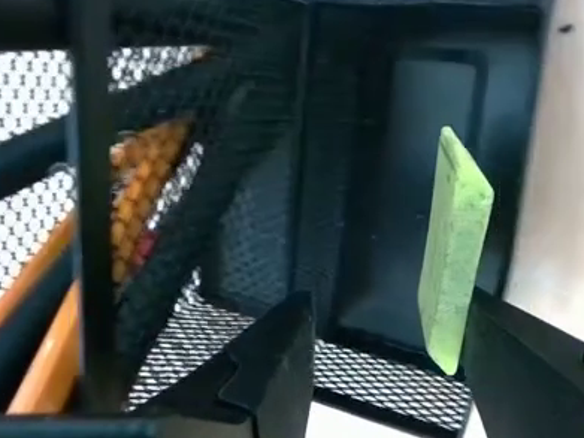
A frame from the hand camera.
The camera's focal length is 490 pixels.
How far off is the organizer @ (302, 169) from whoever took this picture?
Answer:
Around 157 millimeters.
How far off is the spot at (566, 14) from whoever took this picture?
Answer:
Around 116 millimeters.
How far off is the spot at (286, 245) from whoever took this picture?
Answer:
Around 164 millimeters.
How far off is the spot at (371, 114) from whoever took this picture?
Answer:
Around 144 millimeters.
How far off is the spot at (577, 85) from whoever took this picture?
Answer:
Around 118 millimeters.
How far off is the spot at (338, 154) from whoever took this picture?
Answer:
Around 152 millimeters.
